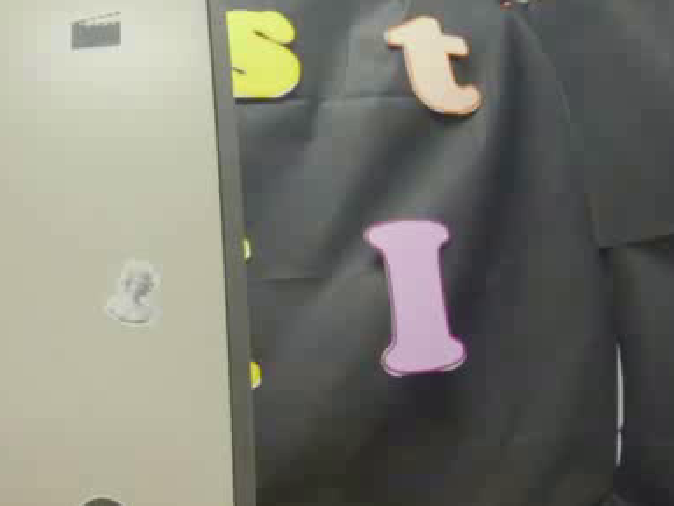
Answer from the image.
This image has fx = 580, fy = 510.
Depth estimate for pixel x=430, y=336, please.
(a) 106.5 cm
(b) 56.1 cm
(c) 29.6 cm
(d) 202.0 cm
(a)
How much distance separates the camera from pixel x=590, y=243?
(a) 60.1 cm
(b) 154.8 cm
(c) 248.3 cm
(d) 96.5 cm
(d)
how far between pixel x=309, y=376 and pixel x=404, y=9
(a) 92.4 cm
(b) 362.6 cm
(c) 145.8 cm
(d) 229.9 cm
(a)
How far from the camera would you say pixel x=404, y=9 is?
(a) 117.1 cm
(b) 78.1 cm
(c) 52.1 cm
(a)
